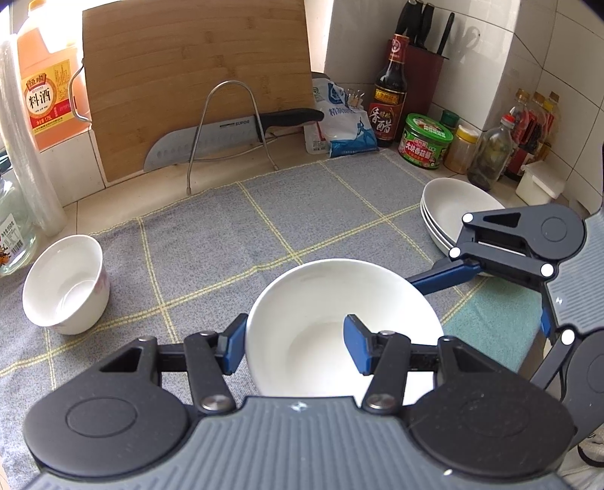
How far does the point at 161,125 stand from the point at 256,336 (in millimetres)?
315

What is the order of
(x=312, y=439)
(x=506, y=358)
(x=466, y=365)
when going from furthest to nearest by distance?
(x=506, y=358), (x=466, y=365), (x=312, y=439)

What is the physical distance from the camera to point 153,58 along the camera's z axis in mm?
263

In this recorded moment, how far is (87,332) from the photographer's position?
0.219 meters

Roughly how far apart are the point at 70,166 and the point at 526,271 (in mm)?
534

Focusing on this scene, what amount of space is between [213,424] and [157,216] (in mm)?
341

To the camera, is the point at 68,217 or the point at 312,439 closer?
the point at 312,439

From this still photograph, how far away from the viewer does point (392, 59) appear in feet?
1.380

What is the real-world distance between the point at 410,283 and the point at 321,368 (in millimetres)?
77

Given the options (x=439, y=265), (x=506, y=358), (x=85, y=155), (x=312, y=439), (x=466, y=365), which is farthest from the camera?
(x=85, y=155)

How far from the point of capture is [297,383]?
0.152m

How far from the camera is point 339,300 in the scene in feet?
0.597

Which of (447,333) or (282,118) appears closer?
(447,333)

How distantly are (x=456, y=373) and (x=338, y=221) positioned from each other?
309mm

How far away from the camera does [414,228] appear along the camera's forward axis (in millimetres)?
376

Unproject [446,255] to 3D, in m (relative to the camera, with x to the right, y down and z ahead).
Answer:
(0.191, 0.003, 0.327)

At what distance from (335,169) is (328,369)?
362mm

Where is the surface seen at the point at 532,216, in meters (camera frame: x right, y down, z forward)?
(0.141, -0.022, 0.125)

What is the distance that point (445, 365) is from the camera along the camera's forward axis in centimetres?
7.6

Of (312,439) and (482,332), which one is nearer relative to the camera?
(312,439)

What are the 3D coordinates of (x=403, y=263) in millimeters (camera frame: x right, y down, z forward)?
(129, 12, 329)

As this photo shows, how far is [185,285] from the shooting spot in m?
0.277

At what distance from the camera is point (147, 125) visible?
0.988 feet
